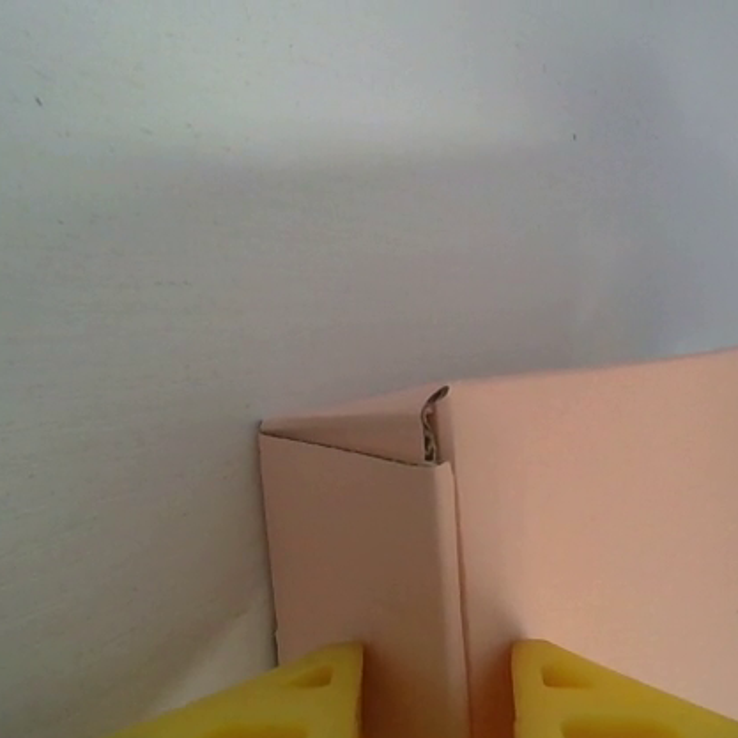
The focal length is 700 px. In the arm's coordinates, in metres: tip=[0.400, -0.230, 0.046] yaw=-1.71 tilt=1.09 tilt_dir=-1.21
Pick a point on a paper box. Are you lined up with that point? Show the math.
Paper box: at (653, 517)
Going straight down, the gripper lands at: (263, 645)
Gap right in the image ≈ 0.037 m
Gap up in the image ≈ 0.019 m
Image right, in the arm's axes = (cos(yaw), sin(yaw)) = (cos(-1.71), sin(-1.71)) = (-0.139, -0.990)
Image up, in the arm's axes = (-sin(yaw), cos(yaw)) = (0.990, -0.139)
Move = gap right * image right + gap up * image up = 0.037 * (-0.139, -0.990) + 0.019 * (0.990, -0.139) = (0.014, -0.039) m
New position = tip + move = (0.400, -0.230) + (0.014, -0.039) = (0.414, -0.269) m
Distance to move = sqrt(0.014^2 + (-0.039)^2) = 0.041 m
Lined up (within 0.02 m)? 0.041 >= 0.02, so no
